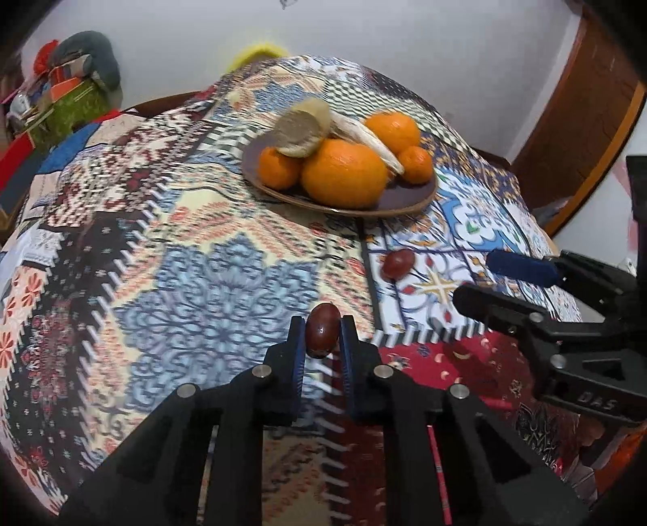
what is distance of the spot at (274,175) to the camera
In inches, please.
Roughly 6.5 in
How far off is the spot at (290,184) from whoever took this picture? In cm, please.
Roughly 17.2 cm
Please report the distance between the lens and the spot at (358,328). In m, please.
Roughly 0.143 m
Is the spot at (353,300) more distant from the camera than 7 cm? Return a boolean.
True
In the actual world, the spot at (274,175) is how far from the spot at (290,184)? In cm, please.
Roughly 1.4 cm
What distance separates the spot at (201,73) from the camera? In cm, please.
Roughly 95.0 cm
